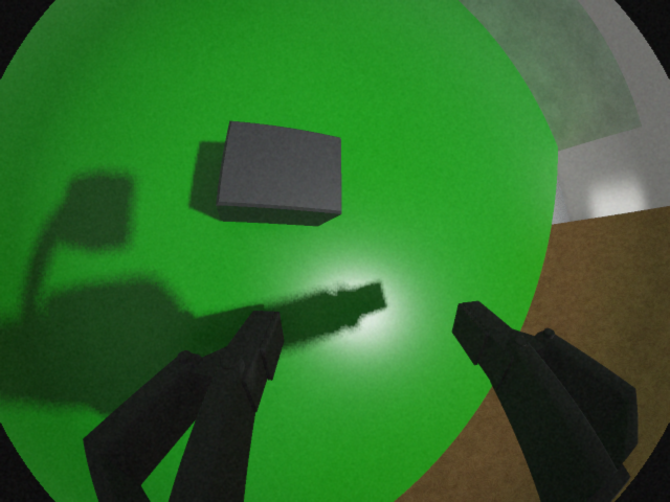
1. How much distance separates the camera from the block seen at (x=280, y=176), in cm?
I'd estimate 7.1 cm.
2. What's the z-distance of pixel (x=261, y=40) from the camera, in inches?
The camera is 3.8 in from pixel (x=261, y=40).
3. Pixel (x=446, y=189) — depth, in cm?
That's 14.2 cm.
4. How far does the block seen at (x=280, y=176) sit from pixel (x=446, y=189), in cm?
I'd say 11.9 cm.
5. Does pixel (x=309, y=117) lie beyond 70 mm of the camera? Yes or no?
yes
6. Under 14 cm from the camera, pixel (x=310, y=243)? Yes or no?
yes
